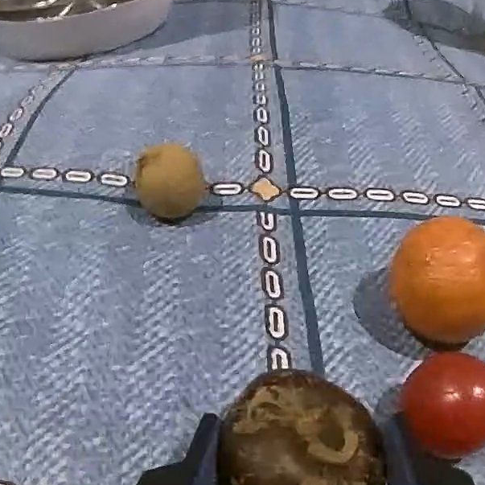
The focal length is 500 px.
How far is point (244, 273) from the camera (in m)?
0.169
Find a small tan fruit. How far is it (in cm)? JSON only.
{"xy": [170, 180], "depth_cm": 17.1}
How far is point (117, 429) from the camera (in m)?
0.126
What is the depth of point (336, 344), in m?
0.156
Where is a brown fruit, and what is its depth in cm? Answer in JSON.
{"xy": [302, 462], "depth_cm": 10.5}
